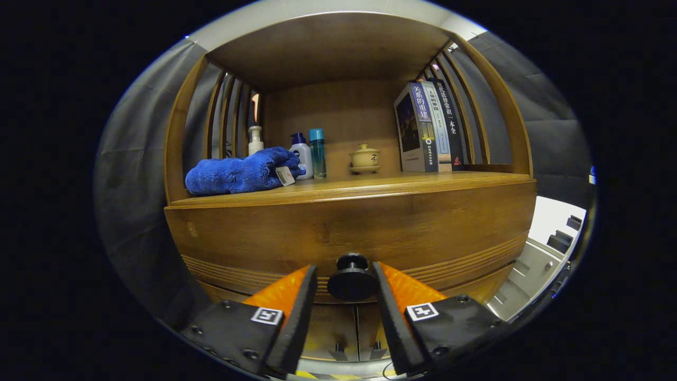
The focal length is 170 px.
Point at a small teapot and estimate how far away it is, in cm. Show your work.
Position in the image: (365, 156)
Edges: (350, 156), (378, 154)
Size in the image = √((378 - 350)² + (156 - 154)²) = 28 px
True size ≈ 7.2 cm
Depth = focal length · true size / size in the image = 170 · 7.2 / 28 = 43.7 cm
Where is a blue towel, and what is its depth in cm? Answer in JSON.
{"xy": [222, 176], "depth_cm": 19.5}
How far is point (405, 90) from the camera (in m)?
0.325
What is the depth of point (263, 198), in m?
0.166
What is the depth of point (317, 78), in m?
0.433
